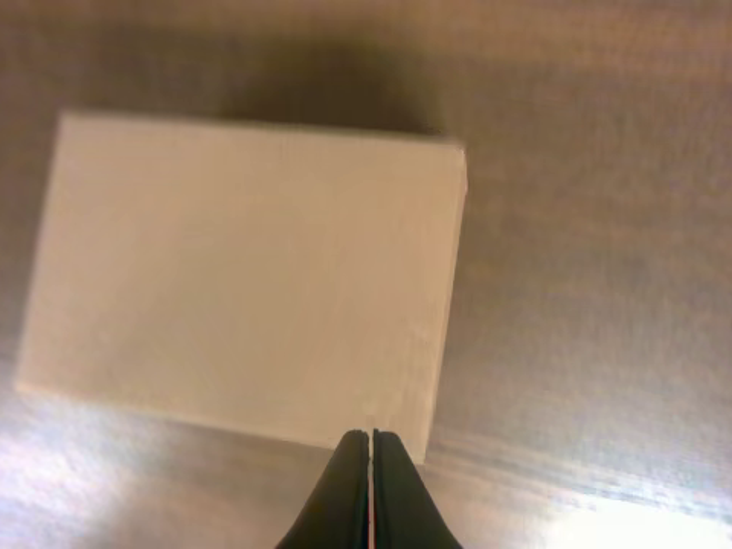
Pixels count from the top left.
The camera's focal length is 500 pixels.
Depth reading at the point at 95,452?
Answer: about 37.8 cm
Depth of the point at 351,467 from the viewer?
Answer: about 7.9 cm
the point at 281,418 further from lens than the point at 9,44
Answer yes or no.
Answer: no
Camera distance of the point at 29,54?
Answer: about 35.3 cm
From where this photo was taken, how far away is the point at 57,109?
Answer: about 35.4 cm
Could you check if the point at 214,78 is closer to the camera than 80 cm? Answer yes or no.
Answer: yes
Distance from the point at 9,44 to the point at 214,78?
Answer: about 16.0 cm
